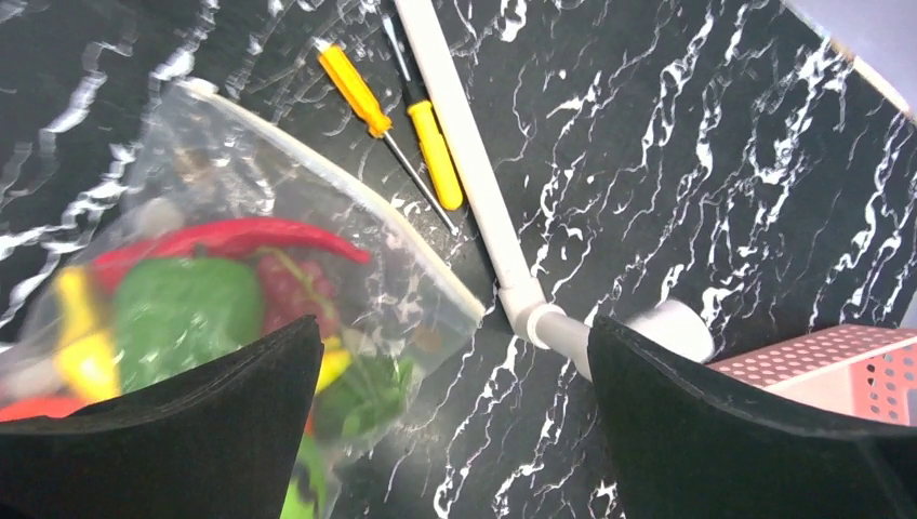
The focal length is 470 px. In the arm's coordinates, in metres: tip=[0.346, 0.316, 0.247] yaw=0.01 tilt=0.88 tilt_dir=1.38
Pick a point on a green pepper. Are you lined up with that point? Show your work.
Green pepper: at (189, 300)
Spot straight below the gripper: (386, 286)
Gap right in the picture ≈ -0.106 m
Gap up in the picture ≈ 0.001 m
Picture right, in the arm's axes = (cos(yaw), sin(yaw)) = (cos(0.01), sin(0.01)) = (1.000, 0.010)
Picture up, in the arm's axes = (-sin(yaw), cos(yaw)) = (-0.010, 1.000)
Move = gap right × picture right + gap up × picture up = -0.106 × (1.000, 0.010) + 0.001 × (-0.010, 1.000) = (-0.106, 0.000) m
Target = tip + move = (0.346, 0.316) + (-0.106, 0.000) = (0.240, 0.316) m
Length of the move = √((-0.106)² + 0.000²) = 0.106 m
Lined up (within 0.02 m)? 0.106 ≥ 0.02, so no
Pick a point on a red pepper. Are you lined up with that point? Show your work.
Red pepper: at (230, 238)
Spot straight below the gripper: (386, 286)
Gap right in the picture ≈ -0.103 m
Gap up in the picture ≈ 0.034 m
Picture right, in the arm's axes = (cos(yaw), sin(yaw)) = (cos(0.01), sin(0.01)) = (1.000, 0.010)
Picture up, in the arm's axes = (-sin(yaw), cos(yaw)) = (-0.010, 1.000)
Move = gap right × picture right + gap up × picture up = -0.103 × (1.000, 0.010) + 0.034 × (-0.010, 1.000) = (-0.103, 0.033) m
Target = tip + move = (0.346, 0.316) + (-0.103, 0.033) = (0.243, 0.349) m
Length of the move = √((-0.103)² + 0.033²) = 0.108 m
Lined up (within 0.02 m)? 0.108 ≥ 0.02, so no
